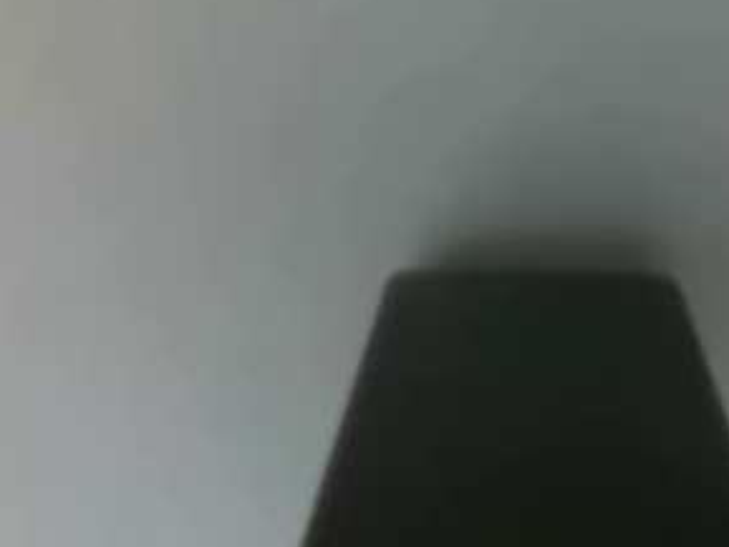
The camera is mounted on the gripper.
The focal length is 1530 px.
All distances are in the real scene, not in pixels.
Between the point at (586, 142) and the point at (165, 107), the distance is 4.9 cm.
The distance between the lens and the point at (523, 245) is 18.3 cm.
The point at (576, 160) appears at a camera distance of 18.1 cm.
The segment joining the point at (475, 165) and the point at (576, 160) has a length of 1.2 cm.
